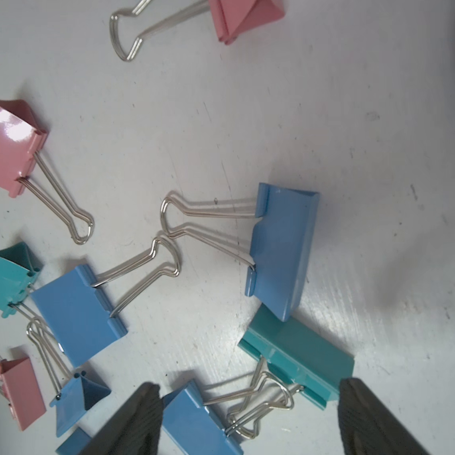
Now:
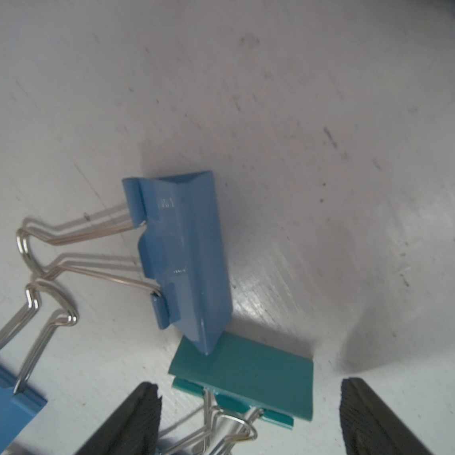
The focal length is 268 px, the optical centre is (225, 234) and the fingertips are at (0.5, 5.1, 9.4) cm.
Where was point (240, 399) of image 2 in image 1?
[289, 369]
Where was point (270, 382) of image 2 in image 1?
[319, 360]
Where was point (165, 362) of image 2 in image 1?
[233, 326]
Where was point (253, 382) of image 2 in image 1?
[306, 355]
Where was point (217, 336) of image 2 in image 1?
[289, 313]
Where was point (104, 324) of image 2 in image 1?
[197, 282]
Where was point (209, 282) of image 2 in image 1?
[296, 269]
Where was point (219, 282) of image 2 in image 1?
[302, 275]
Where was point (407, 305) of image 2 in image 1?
[445, 335]
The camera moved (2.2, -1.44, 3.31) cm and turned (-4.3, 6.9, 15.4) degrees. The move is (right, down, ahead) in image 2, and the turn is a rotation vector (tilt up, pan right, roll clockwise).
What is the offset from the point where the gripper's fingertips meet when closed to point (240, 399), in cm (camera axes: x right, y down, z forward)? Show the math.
Match in image 1: (289, 369)
Lens distortion: small
Without the rotation = (289, 369) rotated by (4.3, -6.9, -15.4) degrees = (283, 325)
Parallax in y = 325 − 399 = -74 px
Pixels from centre = 325 − 234 = 91 px
Depth = (focal length × move down − pixels from centre × move ahead) / parallax = (268 × (-1.44) − 91 × 3.31) / (-74) = (-385.92 − 301.21) / (-74) = -687.13 / (-74) = 9.3 cm
Right of the camera ≈ 0.5 cm
Down from the camera ≈ 5.3 cm
From the fingertips = (right, down, depth) − fingertips = (0.5, 5.3, 9.3) − (0.5, 5.1, 9.4) = (0.0, 0.2, -0.1) cm
Would closing now pinch that exact spot? yes
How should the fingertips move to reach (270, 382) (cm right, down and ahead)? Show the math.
Match in image 1: (319, 360)
Lens distortion: small
Without the rotation = (319, 360) rotated by (4.3, -6.9, -15.4) degrees = (307, 309)
Parallax in y = 309 − 382 = -73 px
Pixels from centre = 309 − 234 = 75 px
Depth = (focal length × move down − pixels from centre × move ahead) / parallax = (268 × (-1.44) − 75 × 3.31) / (-73) = (-385.92 − 248.25) / (-73) = -634.17 / (-73) = 8.7 cm
Right of the camera ≈ 1.4 cm
Down from the camera ≈ 4.5 cm
From the fingertips = (right, down, depth) − fingertips = (1.4, 4.5, 8.7) − (0.5, 5.1, 9.4) = (0.9, -0.6, -0.7) cm
Would closing now pinch that exact spot? yes
